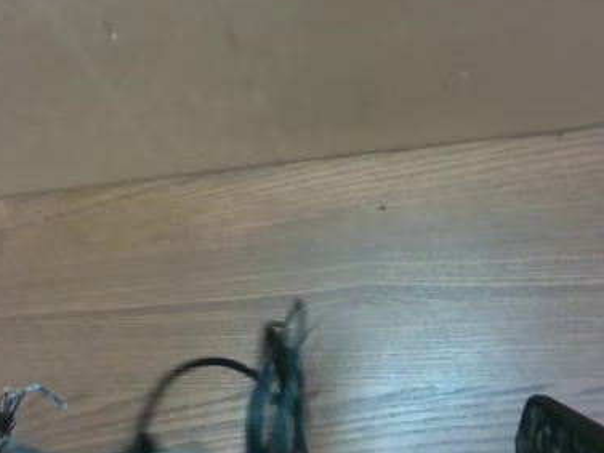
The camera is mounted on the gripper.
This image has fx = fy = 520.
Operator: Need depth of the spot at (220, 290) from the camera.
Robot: 56 centimeters.
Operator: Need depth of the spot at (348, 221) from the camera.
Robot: 56 centimeters.
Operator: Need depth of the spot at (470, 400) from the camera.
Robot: 47 centimeters.
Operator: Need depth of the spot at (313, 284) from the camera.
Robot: 54 centimeters.
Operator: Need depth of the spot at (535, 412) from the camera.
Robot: 9 centimeters.
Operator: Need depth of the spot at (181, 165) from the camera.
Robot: 62 centimeters.
